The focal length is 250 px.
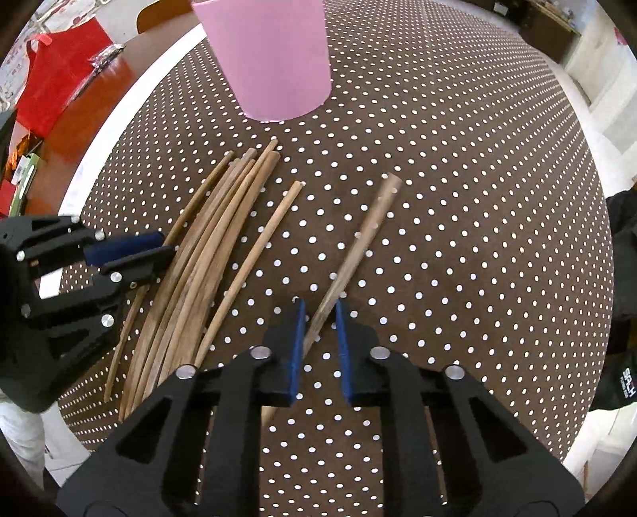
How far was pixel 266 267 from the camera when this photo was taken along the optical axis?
155mm

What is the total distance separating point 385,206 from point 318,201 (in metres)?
0.04

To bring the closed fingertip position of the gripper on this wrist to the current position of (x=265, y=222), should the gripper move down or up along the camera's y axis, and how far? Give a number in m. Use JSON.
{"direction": "up", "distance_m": 0.053}

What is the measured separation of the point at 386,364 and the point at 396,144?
158mm

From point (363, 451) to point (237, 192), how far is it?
19.7cm

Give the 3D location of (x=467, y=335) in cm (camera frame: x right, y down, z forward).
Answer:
(10.0, 5.9, 13.5)

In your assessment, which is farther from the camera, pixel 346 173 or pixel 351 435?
pixel 346 173

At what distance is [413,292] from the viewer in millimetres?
146

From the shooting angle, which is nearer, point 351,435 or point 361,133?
point 351,435

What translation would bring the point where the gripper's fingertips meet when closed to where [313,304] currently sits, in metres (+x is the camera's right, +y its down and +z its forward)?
(-0.003, -0.002, 0.019)

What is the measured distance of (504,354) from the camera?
0.13 meters

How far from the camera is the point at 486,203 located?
0.510 feet

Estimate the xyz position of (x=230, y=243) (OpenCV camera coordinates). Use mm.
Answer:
(-56, -2, 152)

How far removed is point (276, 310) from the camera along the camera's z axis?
0.15 metres

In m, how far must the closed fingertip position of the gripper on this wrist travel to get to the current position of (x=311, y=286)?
0.03

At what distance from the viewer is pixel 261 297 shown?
150 millimetres

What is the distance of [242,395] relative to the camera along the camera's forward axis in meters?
0.06

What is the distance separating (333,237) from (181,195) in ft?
0.42

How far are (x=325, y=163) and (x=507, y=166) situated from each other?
0.16 meters

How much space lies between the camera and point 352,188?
167mm

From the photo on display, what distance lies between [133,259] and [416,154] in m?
0.21

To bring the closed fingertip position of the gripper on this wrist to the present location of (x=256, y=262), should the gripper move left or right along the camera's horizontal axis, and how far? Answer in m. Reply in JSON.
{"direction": "left", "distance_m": 0.040}

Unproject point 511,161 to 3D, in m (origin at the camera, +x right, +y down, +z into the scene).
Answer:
(0.175, -0.077, 0.162)

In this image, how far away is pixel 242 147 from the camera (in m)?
0.18

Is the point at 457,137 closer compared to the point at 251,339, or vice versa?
the point at 251,339
